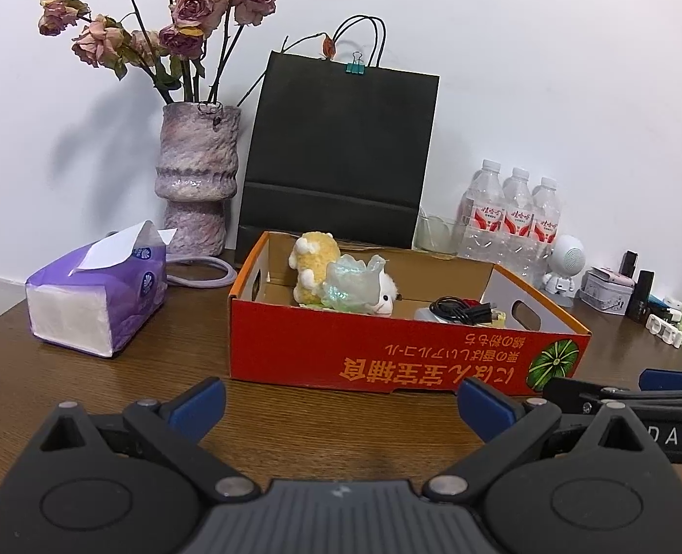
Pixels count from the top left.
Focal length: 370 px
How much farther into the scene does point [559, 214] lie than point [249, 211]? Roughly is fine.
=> roughly 0.08m
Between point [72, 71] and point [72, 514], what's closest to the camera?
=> point [72, 514]
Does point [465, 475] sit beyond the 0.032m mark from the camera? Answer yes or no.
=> yes
